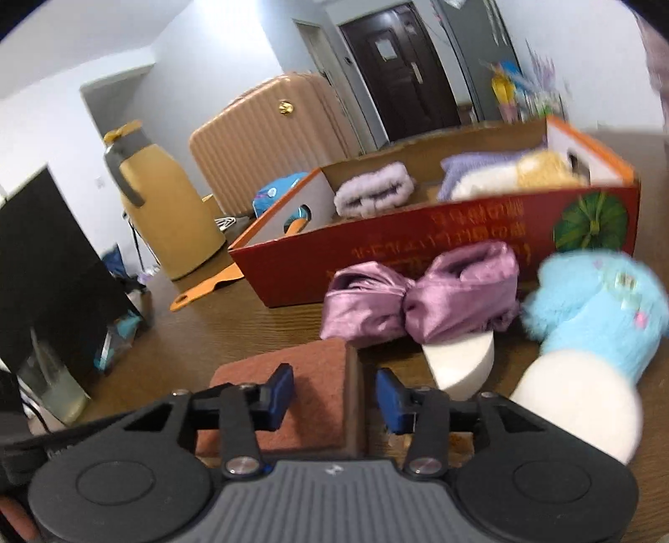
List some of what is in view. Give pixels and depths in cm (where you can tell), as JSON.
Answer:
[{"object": "black bag", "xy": [45, 267]}, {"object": "red cardboard box", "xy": [418, 247], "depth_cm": 19.7}, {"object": "purple satin bow", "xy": [418, 301], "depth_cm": 16.6}, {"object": "blue plush toy", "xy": [598, 304], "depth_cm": 10.9}]

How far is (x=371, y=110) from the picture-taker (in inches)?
153.01

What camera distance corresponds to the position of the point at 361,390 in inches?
6.44

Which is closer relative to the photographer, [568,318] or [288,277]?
[568,318]

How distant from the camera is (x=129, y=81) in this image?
7.896 feet

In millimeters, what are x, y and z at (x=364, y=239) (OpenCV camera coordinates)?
(20, -42, 208)

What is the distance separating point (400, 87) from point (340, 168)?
14.478 ft

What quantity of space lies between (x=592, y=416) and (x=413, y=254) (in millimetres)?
151

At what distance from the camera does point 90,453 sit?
46 millimetres

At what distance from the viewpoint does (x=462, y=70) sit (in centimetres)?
204.0

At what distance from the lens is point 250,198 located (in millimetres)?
598

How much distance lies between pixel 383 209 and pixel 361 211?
27 mm

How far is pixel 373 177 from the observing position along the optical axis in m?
0.361

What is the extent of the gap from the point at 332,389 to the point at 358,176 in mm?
323

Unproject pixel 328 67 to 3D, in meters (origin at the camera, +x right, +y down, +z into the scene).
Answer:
(-0.096, -2.861, 3.000)

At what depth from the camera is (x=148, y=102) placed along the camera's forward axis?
2588 millimetres

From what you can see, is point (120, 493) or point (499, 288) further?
point (499, 288)

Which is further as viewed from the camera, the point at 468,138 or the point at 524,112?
the point at 524,112
